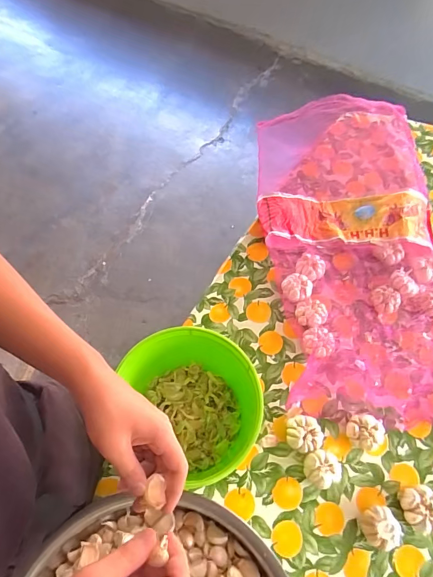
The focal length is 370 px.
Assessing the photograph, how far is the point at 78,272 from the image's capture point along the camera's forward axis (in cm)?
153.8

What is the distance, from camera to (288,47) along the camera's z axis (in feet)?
7.443

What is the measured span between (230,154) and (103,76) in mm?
982

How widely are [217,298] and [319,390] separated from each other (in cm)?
25.9

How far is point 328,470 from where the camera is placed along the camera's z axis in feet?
1.933

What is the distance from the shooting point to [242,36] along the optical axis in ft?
7.649

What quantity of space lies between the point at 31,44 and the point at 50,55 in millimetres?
147

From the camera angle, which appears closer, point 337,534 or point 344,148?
point 337,534

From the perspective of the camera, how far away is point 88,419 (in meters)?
0.363

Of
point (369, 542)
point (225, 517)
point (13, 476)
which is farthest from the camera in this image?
point (369, 542)

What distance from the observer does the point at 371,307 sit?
2.433ft

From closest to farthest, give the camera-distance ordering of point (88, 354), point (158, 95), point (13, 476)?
1. point (13, 476)
2. point (88, 354)
3. point (158, 95)

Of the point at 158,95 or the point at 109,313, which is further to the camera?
the point at 158,95

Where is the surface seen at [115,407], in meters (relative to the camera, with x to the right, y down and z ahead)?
(-0.101, 0.118, 0.365)

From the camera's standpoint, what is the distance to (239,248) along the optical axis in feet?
2.658

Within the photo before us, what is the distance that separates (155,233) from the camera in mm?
1687

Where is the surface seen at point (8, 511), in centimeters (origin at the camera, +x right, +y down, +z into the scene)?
(-17.6, 18.9, 30.5)

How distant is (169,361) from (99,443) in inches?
10.37

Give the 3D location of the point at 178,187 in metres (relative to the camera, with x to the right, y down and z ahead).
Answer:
(-0.181, -0.475, 1.761)

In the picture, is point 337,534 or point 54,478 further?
point 337,534

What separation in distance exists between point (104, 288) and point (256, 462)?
108.7cm

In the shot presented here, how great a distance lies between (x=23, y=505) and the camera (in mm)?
330

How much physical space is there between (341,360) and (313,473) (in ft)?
0.670
